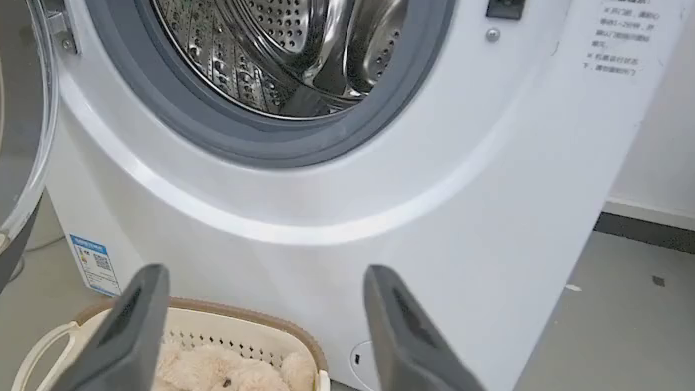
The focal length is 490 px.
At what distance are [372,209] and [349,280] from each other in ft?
0.277

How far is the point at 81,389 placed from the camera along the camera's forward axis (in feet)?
0.226

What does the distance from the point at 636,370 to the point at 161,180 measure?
26.70 inches

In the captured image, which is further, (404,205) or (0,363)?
(0,363)

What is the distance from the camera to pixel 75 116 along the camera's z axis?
0.523 metres

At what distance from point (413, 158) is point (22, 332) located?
2.145 ft

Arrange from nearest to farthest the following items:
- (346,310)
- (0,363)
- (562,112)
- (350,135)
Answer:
1. (562,112)
2. (350,135)
3. (346,310)
4. (0,363)

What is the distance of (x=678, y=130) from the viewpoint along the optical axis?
2.736 feet

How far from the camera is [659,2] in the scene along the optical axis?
0.319m

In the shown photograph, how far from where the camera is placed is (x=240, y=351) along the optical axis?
554 mm

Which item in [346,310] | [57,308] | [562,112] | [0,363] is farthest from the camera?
[57,308]

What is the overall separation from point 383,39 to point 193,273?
43.9 centimetres

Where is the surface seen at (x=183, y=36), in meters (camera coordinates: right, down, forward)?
(-0.195, -0.190, 0.583)

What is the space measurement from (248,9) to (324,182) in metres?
0.458

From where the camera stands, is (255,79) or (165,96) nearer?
(165,96)

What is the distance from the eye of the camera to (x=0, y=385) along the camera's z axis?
59.5 centimetres

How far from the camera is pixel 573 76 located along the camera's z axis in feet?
1.151

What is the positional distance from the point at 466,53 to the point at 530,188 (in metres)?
0.110

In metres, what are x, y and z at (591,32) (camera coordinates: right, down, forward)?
(0.144, -0.096, 0.336)

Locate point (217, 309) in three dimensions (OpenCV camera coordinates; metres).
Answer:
(-0.150, 0.131, 0.545)

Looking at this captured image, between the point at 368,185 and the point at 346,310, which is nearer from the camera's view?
the point at 368,185

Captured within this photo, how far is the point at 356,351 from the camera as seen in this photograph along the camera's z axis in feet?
1.860

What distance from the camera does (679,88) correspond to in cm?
80.4
